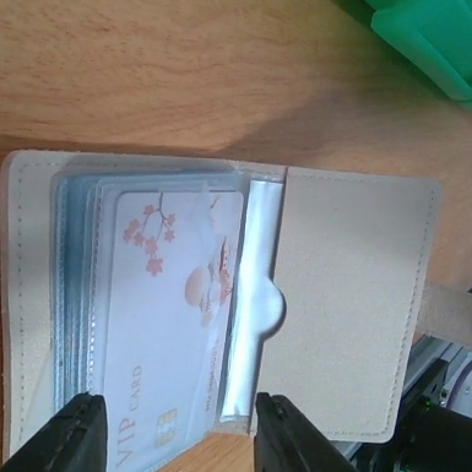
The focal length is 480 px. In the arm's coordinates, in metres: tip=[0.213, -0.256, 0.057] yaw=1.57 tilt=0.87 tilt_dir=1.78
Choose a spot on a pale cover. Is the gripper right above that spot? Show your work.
Pale cover: at (352, 291)
Where the gripper would land: (64, 355)
Error right in the picture ≈ 0.100 m
Error up in the picture ≈ -0.004 m
Picture right, in the arm's axes = (cos(yaw), sin(yaw)) = (cos(1.57), sin(1.57)) = (0.001, 1.000)
Picture up, in the arm's axes = (-sin(yaw), cos(yaw)) = (-1.000, 0.001)
Move = error right × picture right + error up × picture up = 0.100 × (0.001, 1.000) + (-0.004) × (-1.000, 0.001) = (0.004, 0.100) m
Goal = tip + move = (0.213, -0.256) + (0.004, 0.100) = (0.217, -0.156) m
Length of the move = √(0.004² + 0.100²) = 0.100 m
Lined up (within 0.02 m)? 0.100 ≥ 0.02, so no
